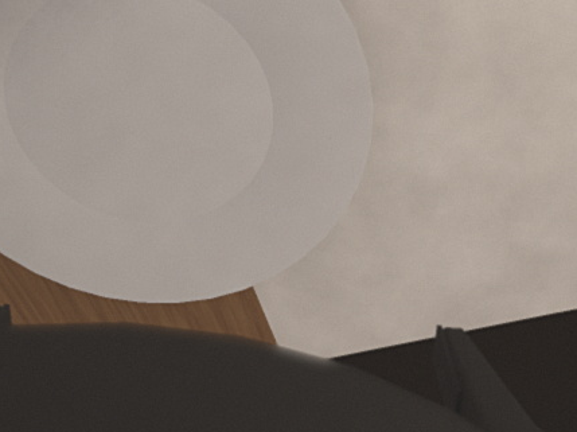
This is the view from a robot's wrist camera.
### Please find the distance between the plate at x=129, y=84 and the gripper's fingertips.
The plate at x=129, y=84 is 26.7 cm away.

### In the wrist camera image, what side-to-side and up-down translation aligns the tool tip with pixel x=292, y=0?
It needs 0.6 cm to the right and 2.1 cm up.

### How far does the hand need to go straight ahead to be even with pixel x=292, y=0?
23.7 cm or so.

